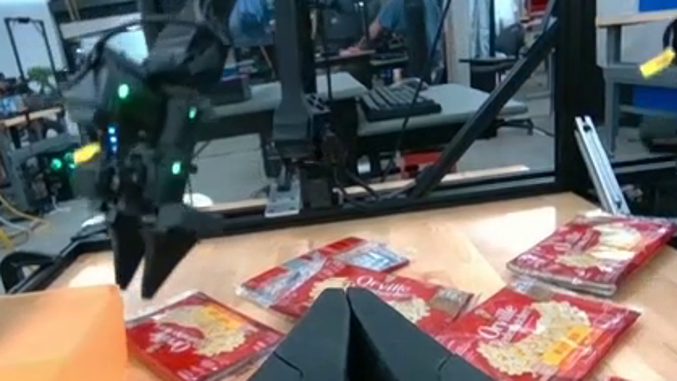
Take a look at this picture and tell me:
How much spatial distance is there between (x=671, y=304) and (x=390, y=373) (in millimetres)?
471

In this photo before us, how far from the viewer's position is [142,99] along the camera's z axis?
0.477m

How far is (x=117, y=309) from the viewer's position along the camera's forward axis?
1.441ft

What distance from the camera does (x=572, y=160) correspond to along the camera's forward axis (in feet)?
2.454

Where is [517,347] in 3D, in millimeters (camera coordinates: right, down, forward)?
(133, 118, 391)

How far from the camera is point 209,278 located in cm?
61.0

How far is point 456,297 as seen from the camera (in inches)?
18.86

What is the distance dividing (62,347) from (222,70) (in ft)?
1.030

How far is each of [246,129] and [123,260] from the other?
0.608m

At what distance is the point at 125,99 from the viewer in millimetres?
461

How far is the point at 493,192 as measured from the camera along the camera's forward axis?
2.489 ft

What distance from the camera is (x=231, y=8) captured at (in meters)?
0.584

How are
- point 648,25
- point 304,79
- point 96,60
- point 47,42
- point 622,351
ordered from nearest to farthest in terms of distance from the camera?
point 622,351
point 96,60
point 304,79
point 648,25
point 47,42

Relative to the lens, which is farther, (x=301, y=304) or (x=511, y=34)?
(x=511, y=34)

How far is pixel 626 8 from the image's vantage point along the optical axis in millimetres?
3752

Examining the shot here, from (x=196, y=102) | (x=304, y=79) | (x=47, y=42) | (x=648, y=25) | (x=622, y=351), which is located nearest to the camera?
(x=622, y=351)

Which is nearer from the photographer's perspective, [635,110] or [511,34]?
[635,110]

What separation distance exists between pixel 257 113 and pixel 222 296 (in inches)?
23.45

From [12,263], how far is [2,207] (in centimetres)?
425.7

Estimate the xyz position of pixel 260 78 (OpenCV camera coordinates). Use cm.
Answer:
(-18.3, -26.0, 122.6)

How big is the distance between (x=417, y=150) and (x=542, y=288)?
2.125 feet

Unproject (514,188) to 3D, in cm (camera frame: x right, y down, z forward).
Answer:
(24.8, -0.2, 76.0)

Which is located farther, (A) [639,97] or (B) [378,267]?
(A) [639,97]
